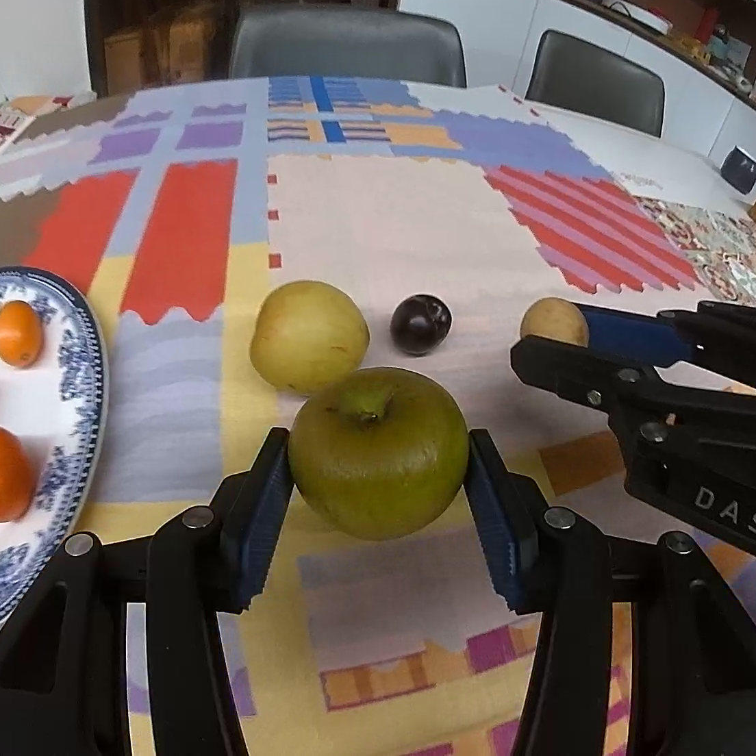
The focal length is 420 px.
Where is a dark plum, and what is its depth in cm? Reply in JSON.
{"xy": [421, 324], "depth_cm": 19.1}
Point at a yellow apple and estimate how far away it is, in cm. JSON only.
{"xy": [309, 342], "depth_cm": 15.5}
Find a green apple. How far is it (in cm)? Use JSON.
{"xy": [378, 452], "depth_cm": 9.3}
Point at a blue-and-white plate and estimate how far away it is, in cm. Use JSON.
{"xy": [72, 387], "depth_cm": 15.3}
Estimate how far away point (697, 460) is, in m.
0.070
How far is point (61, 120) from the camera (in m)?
0.370
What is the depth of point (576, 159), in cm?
43.5
